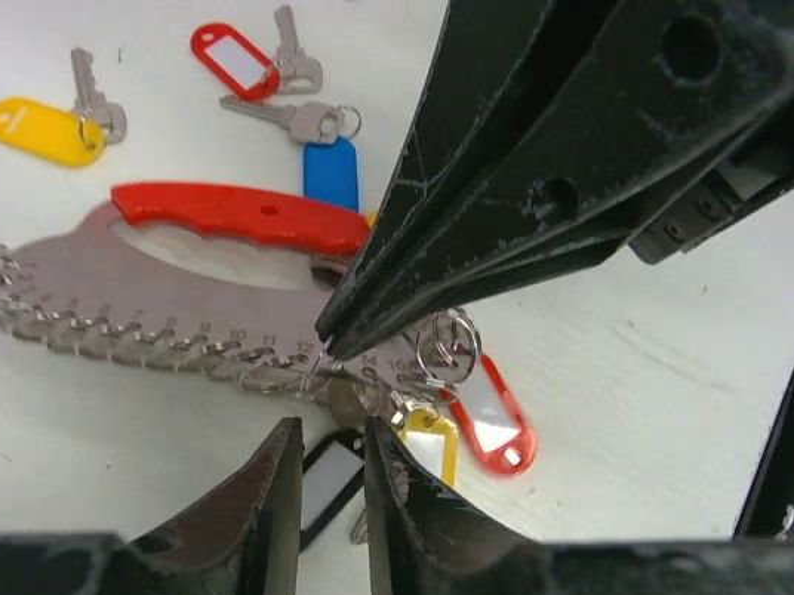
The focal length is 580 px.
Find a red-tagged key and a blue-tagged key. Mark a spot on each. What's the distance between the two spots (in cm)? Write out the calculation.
Red-tagged key: pixel (218, 45), depth ≈ 25.4 cm
Blue-tagged key: pixel (329, 166), depth ≈ 23.6 cm
Difference across the image ≈ 7.8 cm
Depth difference = 25.4 - 23.6 = 1.8 cm
Total distance = sqrt(difference across the image^2 + depth difference^2) = sqrt(7.8^2 + 1.8^2) = 8.0 cm
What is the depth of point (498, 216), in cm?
10.6
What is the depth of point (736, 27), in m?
0.063
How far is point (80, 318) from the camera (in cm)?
16.9
